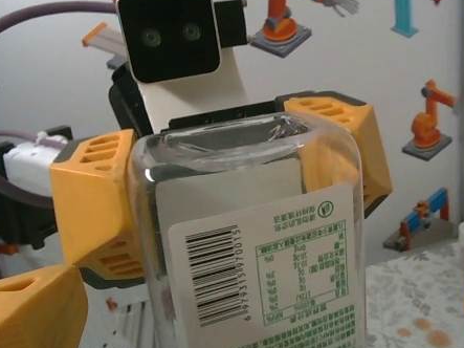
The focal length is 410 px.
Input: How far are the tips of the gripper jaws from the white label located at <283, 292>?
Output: 0.9 in
